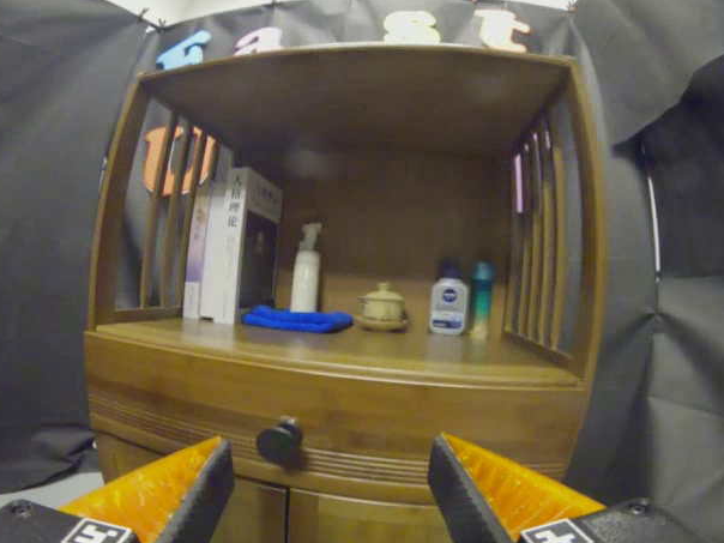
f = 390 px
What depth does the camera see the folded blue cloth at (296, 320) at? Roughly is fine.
Around 55 cm.

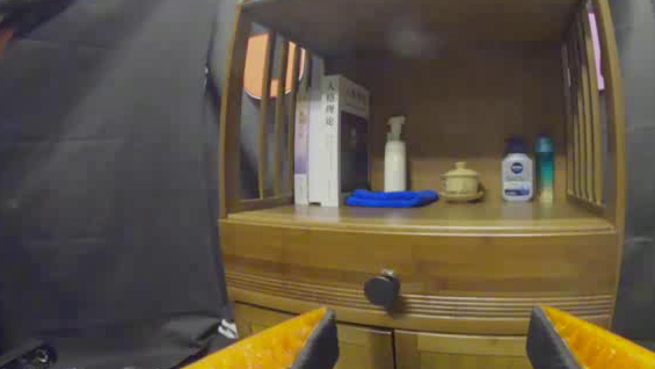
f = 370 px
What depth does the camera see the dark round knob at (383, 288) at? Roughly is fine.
Around 41 cm.

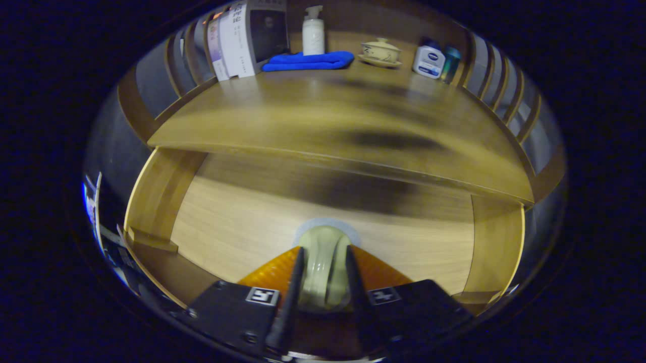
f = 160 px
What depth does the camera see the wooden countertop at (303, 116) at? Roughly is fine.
Around 11 cm.

